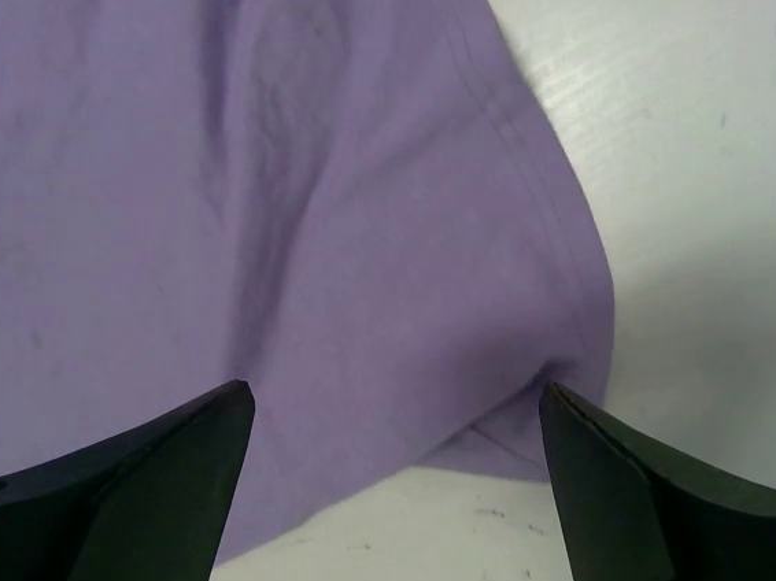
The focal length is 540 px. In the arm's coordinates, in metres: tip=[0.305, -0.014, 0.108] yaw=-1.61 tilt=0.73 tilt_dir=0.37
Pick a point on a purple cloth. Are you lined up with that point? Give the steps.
Purple cloth: at (316, 200)
Spot straight below the gripper: (474, 329)
Gap right in the picture ≈ -0.077 m
Gap up in the picture ≈ 0.054 m
Picture right, in the arm's axes = (cos(yaw), sin(yaw)) = (cos(-1.61), sin(-1.61)) = (-0.039, -0.999)
Picture up, in the arm's axes = (-sin(yaw), cos(yaw)) = (0.999, -0.039)
Move = gap right * picture right + gap up * picture up = -0.077 * (-0.039, -0.999) + 0.054 * (0.999, -0.039) = (0.057, 0.075) m
Target = tip + move = (0.305, -0.014) + (0.057, 0.075) = (0.362, 0.061) m
Length of the move = sqrt(0.057^2 + 0.075^2) = 0.094 m
Lined up (within 0.02 m)? 0.094 >= 0.02, so no
